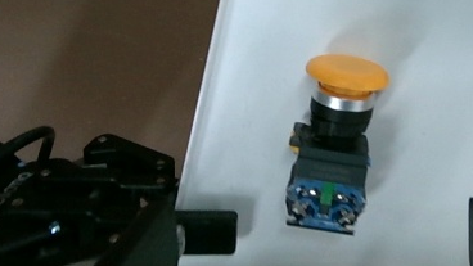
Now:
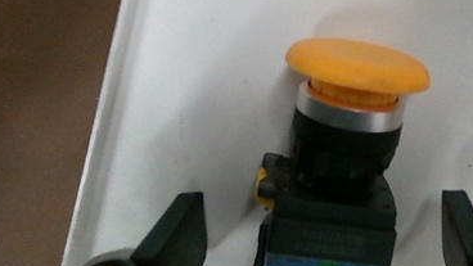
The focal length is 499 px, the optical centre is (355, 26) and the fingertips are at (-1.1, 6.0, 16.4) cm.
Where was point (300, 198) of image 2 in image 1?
[313, 148]
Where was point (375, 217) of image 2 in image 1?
[356, 160]
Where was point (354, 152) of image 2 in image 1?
[344, 122]
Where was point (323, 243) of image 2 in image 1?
[326, 173]
